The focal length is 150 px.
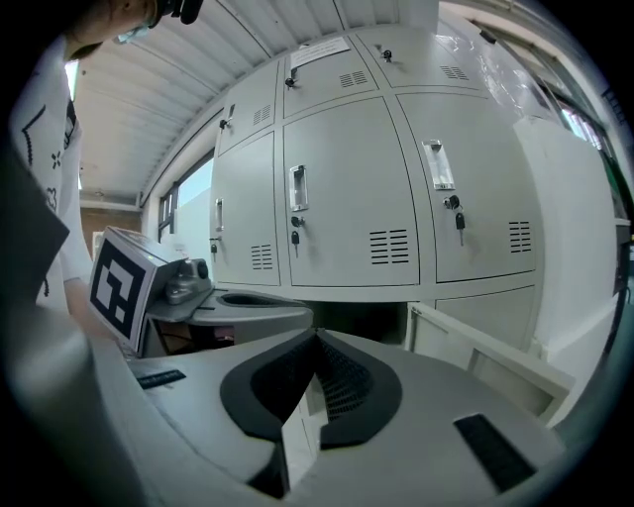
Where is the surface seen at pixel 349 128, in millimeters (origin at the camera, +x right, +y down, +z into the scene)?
(68, -268, 265)

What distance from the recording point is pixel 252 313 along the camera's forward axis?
0.109 meters

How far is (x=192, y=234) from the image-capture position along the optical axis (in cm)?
173.9

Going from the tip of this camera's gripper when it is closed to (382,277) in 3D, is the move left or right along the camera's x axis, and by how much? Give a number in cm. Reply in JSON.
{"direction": "right", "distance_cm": 12.6}

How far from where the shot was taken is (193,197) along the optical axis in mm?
1752

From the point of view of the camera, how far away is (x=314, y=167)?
298 millimetres

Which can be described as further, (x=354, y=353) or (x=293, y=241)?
(x=293, y=241)

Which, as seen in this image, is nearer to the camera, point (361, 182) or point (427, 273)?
point (427, 273)

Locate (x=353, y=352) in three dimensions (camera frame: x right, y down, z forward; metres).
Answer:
(0.019, 0.053, 0.070)

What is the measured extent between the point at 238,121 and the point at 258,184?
1.046 ft

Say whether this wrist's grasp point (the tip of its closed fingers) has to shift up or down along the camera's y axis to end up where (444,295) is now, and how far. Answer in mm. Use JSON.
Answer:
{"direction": "down", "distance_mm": 25}

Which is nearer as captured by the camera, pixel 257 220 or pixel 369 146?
pixel 369 146

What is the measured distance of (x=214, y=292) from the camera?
0.443ft

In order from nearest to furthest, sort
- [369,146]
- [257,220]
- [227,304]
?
1. [227,304]
2. [369,146]
3. [257,220]

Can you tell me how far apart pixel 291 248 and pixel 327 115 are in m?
0.328

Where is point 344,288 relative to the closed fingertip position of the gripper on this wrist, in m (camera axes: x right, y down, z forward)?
(0.058, 0.018, 0.178)

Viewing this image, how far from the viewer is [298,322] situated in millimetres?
124

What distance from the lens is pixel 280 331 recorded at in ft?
0.371

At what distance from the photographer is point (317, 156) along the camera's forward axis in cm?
29.4

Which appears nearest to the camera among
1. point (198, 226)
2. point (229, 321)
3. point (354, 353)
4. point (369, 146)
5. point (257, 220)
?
point (354, 353)

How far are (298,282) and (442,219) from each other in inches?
12.11

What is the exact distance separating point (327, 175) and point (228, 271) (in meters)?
0.379

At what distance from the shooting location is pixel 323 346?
3.43 inches

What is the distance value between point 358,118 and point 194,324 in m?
0.423

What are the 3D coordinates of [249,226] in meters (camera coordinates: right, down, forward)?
(-0.180, -0.068, 0.368)

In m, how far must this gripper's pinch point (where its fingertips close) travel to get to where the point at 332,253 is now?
0.195

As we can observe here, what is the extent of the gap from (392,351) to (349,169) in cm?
29.9
